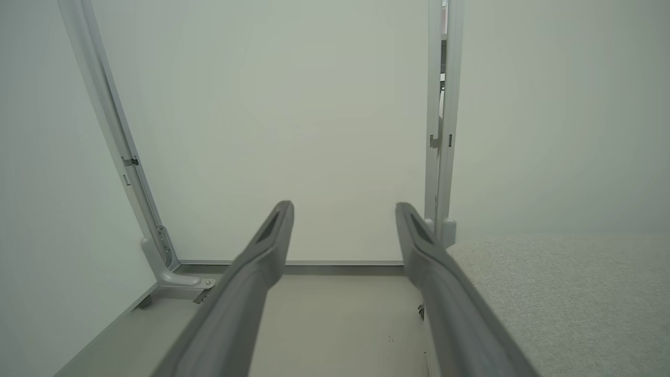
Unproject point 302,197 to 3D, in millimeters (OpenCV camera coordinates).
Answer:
(-105, 34, 847)

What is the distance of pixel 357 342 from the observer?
69.1 centimetres

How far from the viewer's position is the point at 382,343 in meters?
0.680

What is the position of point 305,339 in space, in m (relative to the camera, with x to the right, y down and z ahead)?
(-0.081, 0.429, 0.718)

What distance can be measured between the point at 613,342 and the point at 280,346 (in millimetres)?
692

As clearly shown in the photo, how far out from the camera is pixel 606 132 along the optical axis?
65.5cm

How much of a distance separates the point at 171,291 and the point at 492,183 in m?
1.153

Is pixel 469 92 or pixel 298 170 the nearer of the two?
pixel 469 92

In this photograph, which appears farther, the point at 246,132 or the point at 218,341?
the point at 246,132

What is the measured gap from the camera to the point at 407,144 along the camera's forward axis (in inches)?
29.38

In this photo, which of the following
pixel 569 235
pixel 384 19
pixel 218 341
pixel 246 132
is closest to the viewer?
pixel 218 341

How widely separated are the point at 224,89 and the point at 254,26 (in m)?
0.194

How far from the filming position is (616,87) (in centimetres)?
61.8

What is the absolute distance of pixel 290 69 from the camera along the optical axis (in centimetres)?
71.5

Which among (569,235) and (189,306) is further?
(189,306)

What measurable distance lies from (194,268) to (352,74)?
0.951 meters

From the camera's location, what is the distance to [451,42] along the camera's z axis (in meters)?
0.648

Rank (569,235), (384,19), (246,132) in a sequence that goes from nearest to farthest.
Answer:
(569,235) → (384,19) → (246,132)

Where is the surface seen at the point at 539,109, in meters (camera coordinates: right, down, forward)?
(0.544, -0.204, 0.664)

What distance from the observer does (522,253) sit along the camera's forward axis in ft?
1.399

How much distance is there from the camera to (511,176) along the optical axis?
732 mm

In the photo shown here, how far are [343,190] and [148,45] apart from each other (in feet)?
2.373

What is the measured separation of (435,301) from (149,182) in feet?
3.550
